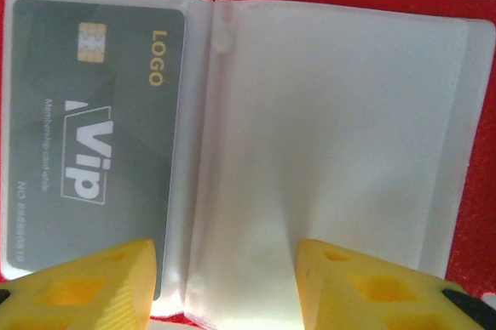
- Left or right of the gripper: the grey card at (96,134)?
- Left.
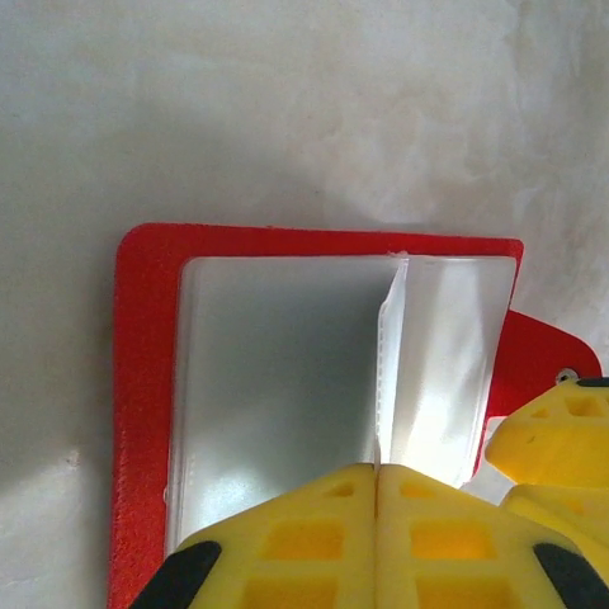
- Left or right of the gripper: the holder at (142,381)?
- Left.
